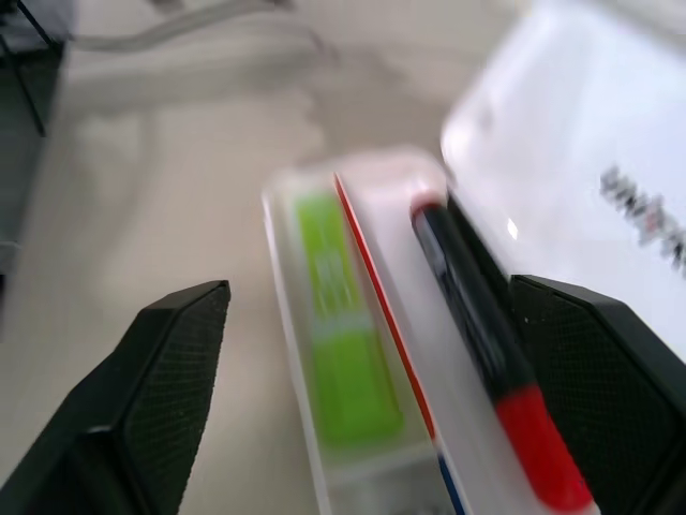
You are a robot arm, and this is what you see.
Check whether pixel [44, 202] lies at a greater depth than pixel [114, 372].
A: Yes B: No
A
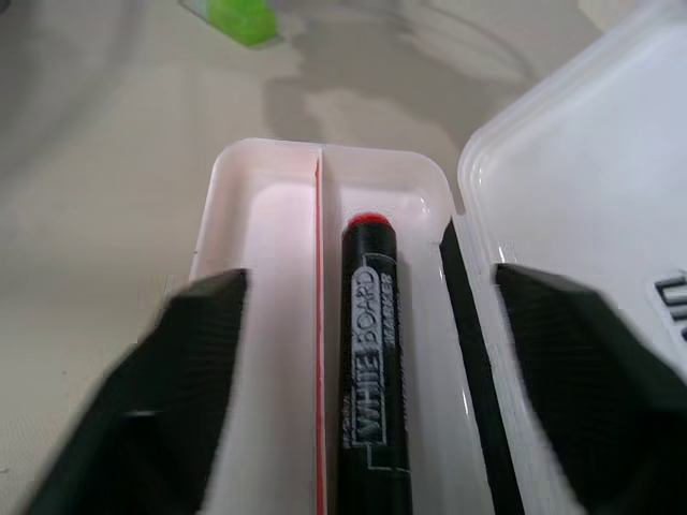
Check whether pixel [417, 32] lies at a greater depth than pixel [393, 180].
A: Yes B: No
A
